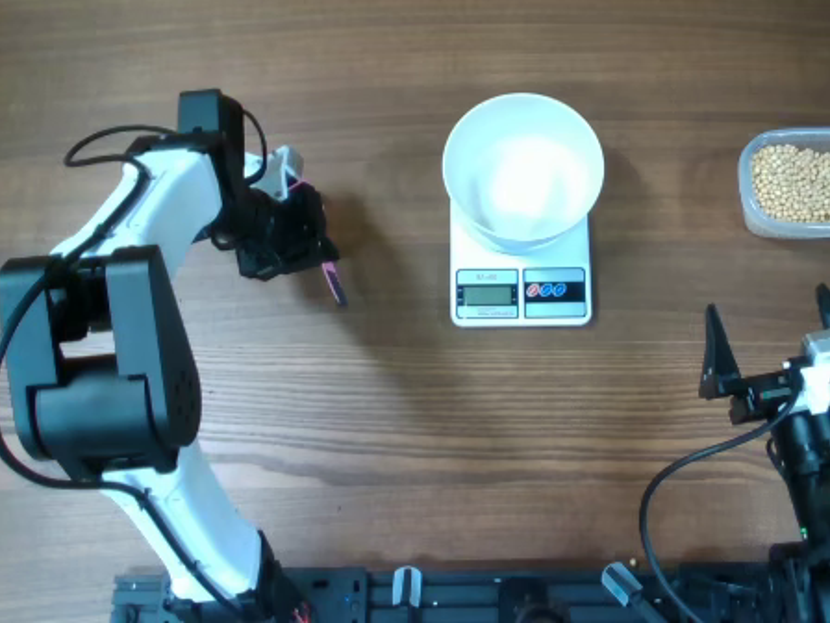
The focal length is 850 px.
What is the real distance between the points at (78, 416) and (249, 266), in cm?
37.3
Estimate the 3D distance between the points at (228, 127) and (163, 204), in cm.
22.1
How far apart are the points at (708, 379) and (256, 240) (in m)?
0.43
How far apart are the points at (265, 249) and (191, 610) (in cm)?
32.9
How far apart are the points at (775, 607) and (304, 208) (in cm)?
55.8
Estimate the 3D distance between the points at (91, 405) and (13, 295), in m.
0.08
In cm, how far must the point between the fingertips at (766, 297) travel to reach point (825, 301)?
4.9
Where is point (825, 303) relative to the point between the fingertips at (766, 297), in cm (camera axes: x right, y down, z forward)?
5.1, 0.5, -0.3
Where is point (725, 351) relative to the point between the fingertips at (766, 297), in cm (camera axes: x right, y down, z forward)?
-4.7, 4.4, -3.9
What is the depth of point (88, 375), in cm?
49.8
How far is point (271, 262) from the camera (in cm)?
83.7
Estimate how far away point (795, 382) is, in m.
0.68
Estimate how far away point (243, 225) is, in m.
0.78
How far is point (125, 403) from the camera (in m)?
0.49
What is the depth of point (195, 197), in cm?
63.3
